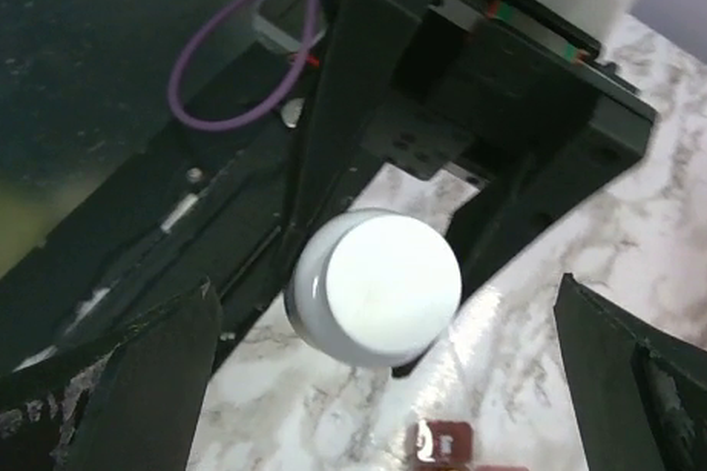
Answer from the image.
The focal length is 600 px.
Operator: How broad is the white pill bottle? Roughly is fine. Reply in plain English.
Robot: Looks like 2 inches.
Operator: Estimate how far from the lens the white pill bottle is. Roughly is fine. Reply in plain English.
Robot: The white pill bottle sits about 6 inches away.
